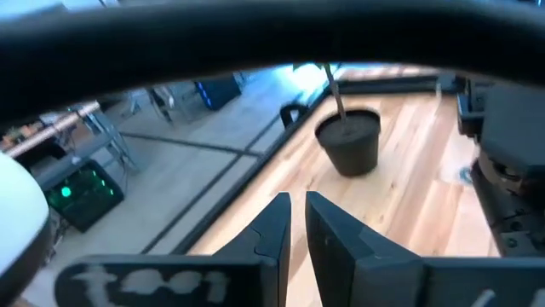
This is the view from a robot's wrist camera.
Input: What's the plant pot at pixel (347, 139)'s width?
Output: 10.4 centimeters
